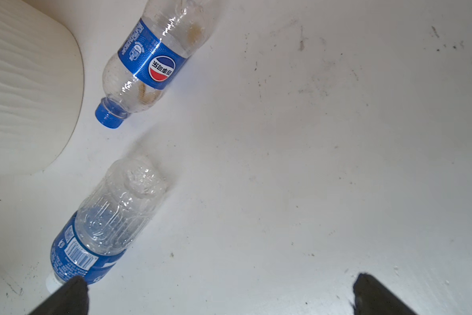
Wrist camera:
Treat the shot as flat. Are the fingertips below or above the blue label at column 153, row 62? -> The fingertips appear below the blue label at column 153, row 62 in the shot.
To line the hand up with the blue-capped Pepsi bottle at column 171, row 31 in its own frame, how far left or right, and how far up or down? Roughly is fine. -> Go 4 cm left and 6 cm up.
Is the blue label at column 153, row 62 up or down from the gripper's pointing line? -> Shift up.
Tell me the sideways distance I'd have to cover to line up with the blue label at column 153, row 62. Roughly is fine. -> My estimate is 6 cm left.
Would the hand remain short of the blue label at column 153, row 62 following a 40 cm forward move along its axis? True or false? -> false
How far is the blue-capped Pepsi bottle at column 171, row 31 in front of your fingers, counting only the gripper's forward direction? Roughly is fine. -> Still 20 cm.
